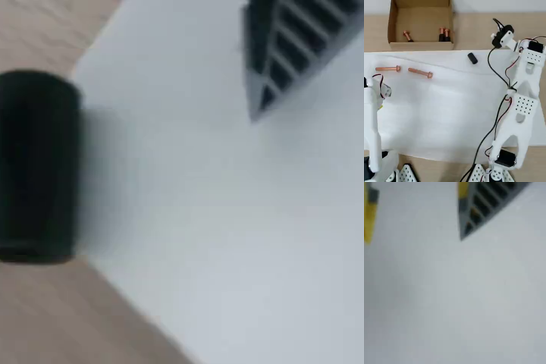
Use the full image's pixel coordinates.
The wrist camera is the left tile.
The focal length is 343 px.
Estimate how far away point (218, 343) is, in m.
0.109
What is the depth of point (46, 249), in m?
0.104
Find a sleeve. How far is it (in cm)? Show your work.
Pixel: (29, 166)
Opposite edges: (23, 263), (37, 71)
Span in pixels = √((37 - 23)² + (263 - 71)²) = 193 px
True span ≈ 6.2 cm
Distance = focal length × true span / span in pixels = 343 × 6.2 / 193 = 11.0 cm
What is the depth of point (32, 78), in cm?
10.8
